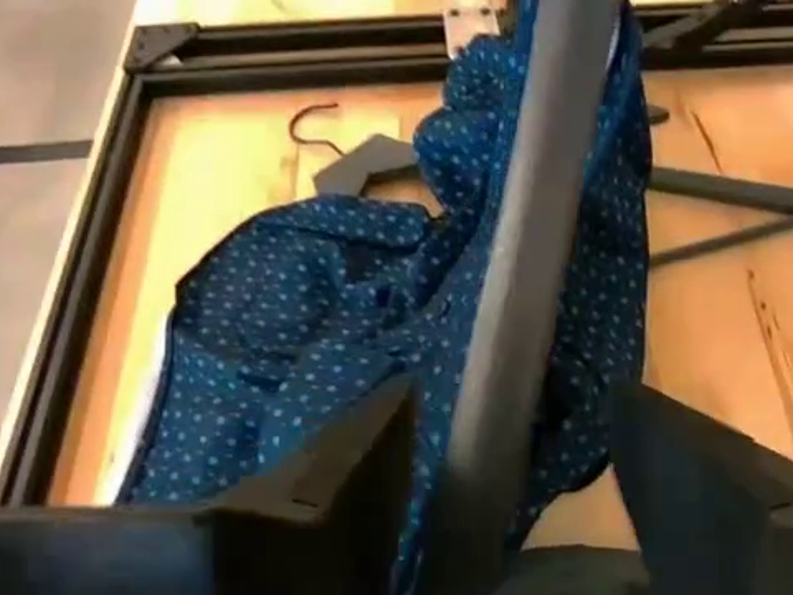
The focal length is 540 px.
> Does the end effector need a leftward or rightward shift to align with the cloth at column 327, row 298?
left
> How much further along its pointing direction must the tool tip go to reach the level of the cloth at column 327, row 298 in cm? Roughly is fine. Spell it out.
twenty-five centimetres
